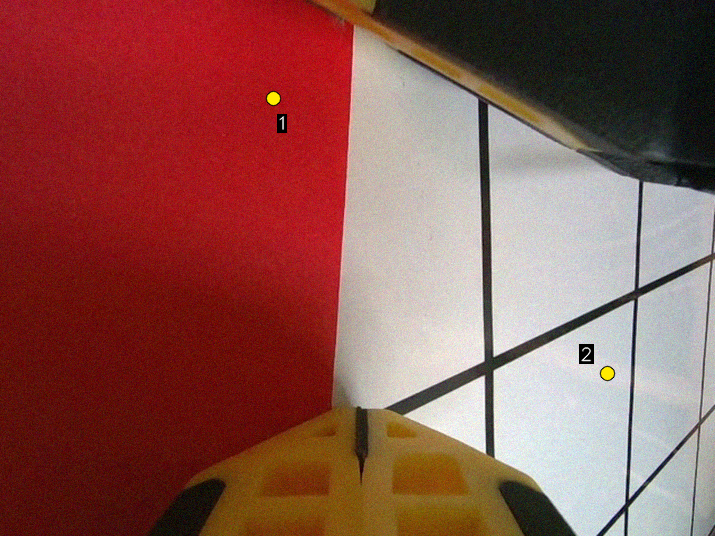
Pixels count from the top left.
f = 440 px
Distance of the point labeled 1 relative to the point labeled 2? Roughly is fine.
166 mm
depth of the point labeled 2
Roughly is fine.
174 mm
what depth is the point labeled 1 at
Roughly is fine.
77 mm
